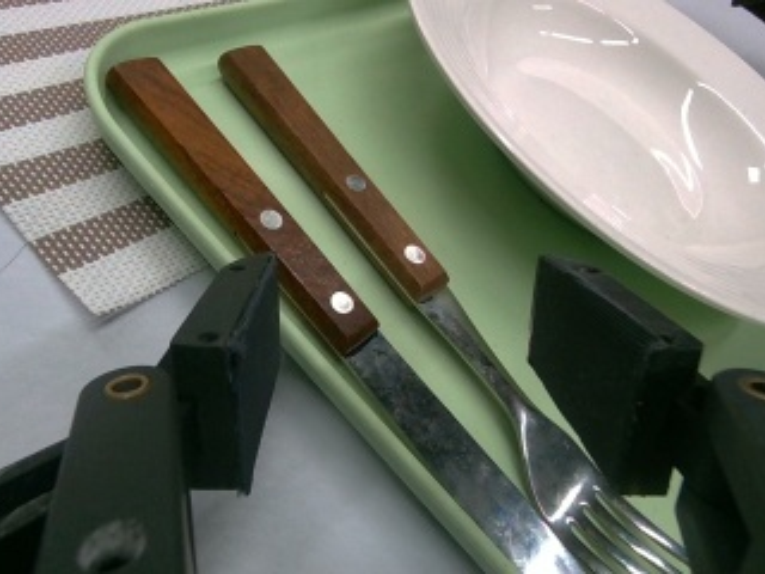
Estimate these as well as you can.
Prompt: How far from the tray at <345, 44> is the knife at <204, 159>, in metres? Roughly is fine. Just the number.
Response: 0.10

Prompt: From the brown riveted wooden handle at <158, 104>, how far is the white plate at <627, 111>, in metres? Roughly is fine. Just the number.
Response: 0.22

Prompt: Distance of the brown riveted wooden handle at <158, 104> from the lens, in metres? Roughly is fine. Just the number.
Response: 0.14

